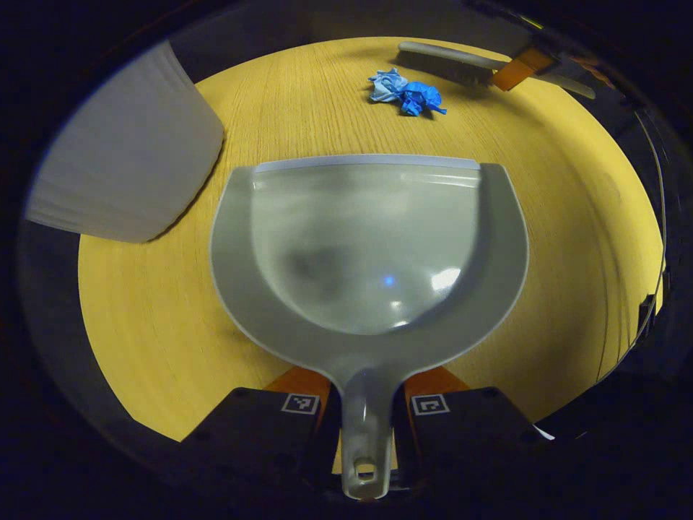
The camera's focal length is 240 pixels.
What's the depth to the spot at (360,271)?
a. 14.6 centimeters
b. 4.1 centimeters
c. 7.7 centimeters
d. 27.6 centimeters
a
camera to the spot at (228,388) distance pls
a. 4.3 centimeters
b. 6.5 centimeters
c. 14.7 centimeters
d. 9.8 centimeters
c
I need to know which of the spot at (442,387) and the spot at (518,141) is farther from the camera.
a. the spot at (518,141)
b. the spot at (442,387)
a
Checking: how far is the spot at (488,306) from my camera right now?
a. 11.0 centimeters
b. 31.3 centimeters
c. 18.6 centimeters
a
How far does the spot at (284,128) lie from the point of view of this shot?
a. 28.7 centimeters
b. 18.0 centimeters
b
